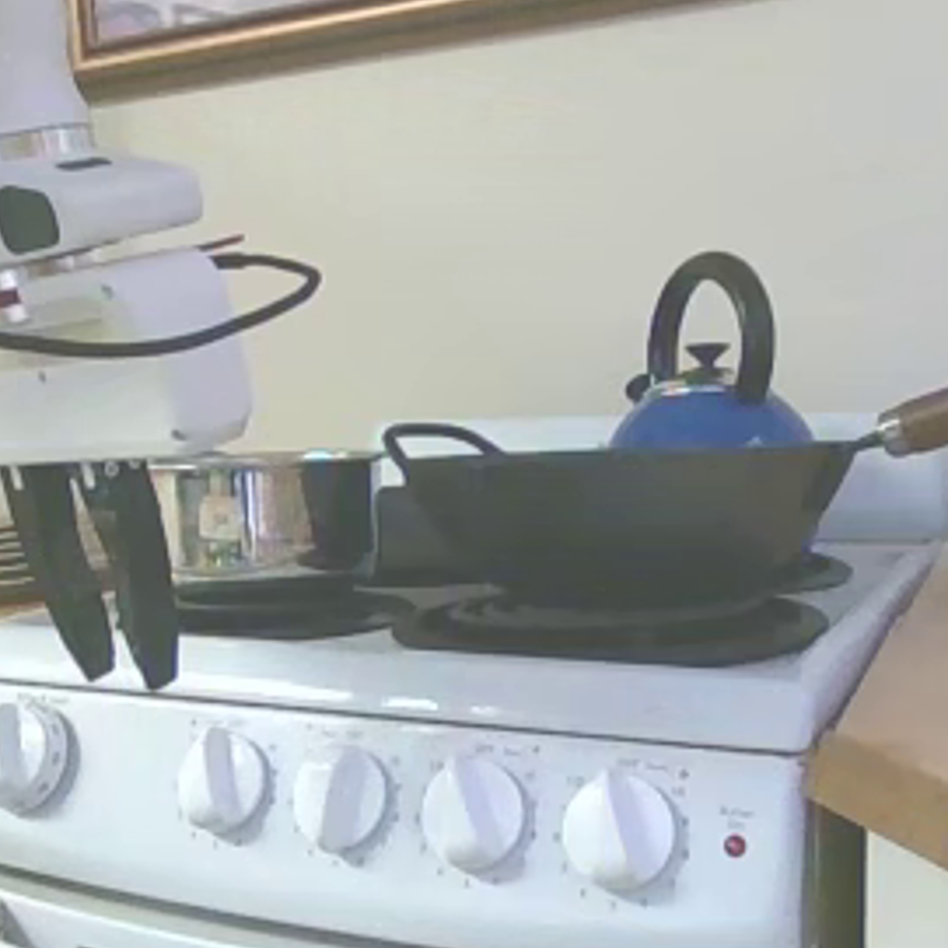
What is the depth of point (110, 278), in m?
0.48
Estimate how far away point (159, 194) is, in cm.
50.1
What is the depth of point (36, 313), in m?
0.53
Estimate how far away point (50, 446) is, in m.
0.55
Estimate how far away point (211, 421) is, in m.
0.50
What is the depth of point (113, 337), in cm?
50.8
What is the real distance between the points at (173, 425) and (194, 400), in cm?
1.2
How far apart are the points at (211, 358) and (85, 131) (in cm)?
11.0
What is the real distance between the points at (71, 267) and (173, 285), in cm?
3.6
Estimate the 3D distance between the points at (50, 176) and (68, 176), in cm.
0.8
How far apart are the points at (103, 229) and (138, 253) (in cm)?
1.7
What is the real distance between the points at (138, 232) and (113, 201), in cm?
1.4
